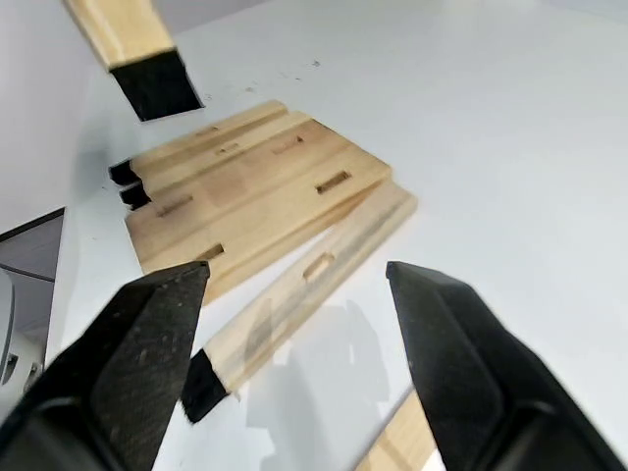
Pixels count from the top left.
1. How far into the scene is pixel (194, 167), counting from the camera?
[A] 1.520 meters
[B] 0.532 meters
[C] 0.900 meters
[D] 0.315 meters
D
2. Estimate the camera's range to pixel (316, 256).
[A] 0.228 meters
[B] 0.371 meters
A
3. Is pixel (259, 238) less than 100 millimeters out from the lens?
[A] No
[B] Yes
A
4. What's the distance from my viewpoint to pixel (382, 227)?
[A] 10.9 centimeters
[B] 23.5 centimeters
B
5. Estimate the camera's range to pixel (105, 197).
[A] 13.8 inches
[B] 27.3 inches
A
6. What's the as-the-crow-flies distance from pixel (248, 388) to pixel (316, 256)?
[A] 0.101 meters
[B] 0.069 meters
A
